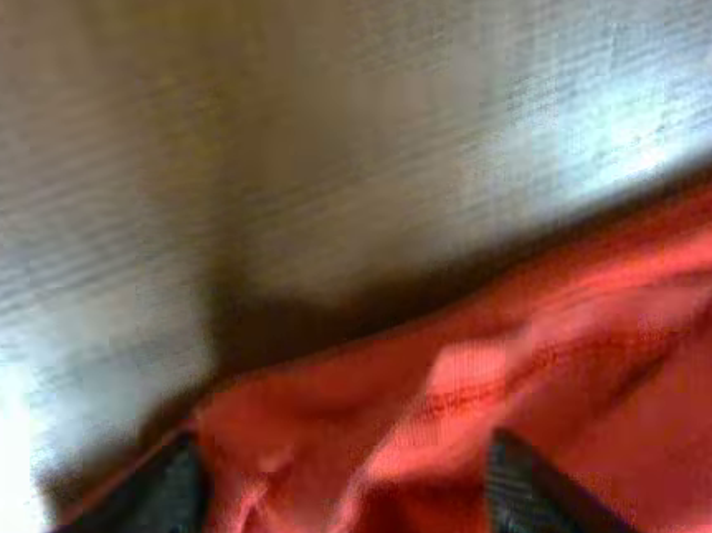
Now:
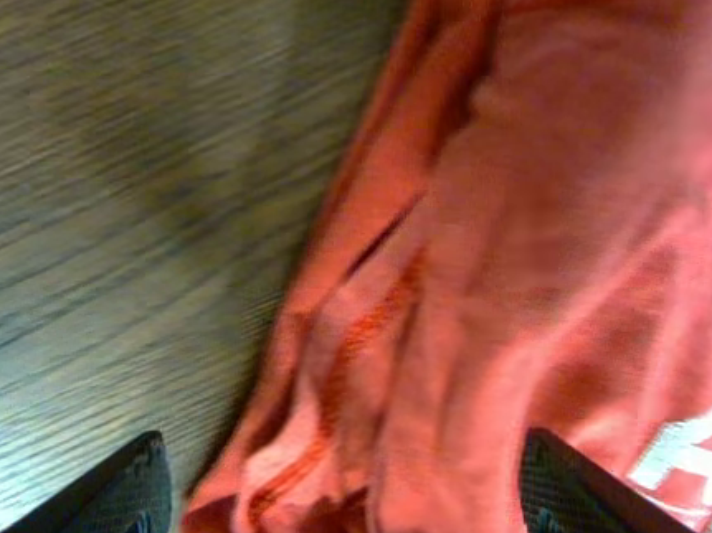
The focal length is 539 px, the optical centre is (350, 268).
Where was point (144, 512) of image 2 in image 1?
on the gripper
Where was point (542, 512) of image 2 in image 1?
on the gripper
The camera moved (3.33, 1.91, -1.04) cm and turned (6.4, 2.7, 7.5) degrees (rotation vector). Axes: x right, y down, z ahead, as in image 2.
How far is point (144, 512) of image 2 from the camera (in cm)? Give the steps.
Match in image 1: it moves with the camera, so can't triangulate
Depth by eye ≈ 8.3 cm
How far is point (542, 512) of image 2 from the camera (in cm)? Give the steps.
Match in image 1: it moves with the camera, so can't triangulate
Depth by eye ≈ 8.5 cm
